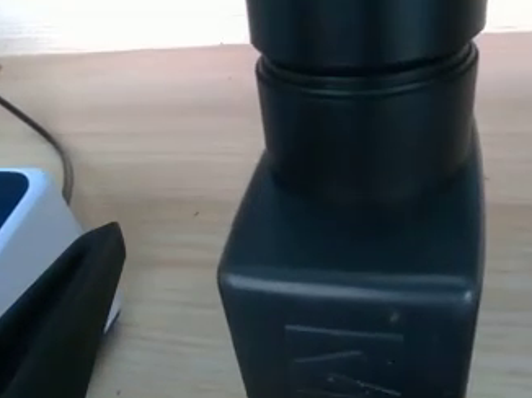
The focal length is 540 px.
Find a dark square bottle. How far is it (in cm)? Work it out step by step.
Position in the image: (356, 341)
Edges: (226, 243), (484, 248)
Size in pixels = sqrt((484 - 226)^2 + (248 - 243)^2) = 258 px
Actual size ≈ 3.4 cm
Distance from the camera = focal length * actual size / size in pixels = 540 * 3.4 / 258 = 7.1 cm
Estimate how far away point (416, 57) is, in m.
0.061
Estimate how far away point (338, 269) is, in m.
0.066
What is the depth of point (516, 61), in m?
0.345
